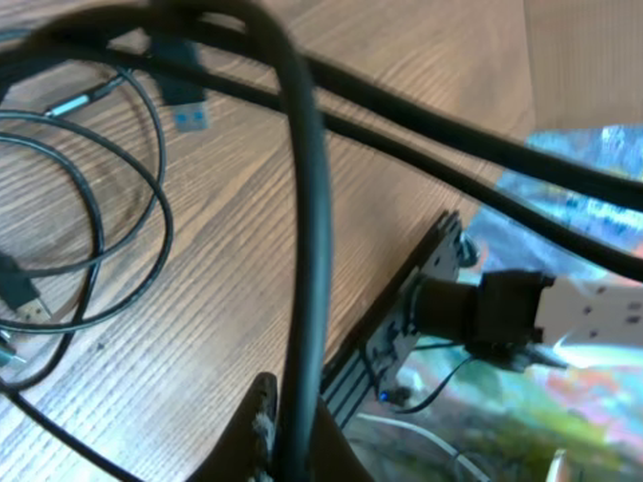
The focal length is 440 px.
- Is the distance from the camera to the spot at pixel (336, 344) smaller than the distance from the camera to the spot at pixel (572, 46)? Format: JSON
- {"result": true}
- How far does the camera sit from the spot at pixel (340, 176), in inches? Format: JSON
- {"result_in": 16.1}
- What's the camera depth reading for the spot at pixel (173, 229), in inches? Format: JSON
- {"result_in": 10.5}
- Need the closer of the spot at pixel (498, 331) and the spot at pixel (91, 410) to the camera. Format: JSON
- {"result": "spot at pixel (91, 410)"}
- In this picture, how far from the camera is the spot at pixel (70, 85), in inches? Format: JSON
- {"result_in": 8.8}
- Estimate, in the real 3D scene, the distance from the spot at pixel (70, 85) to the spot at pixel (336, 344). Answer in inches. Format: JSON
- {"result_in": 12.3}
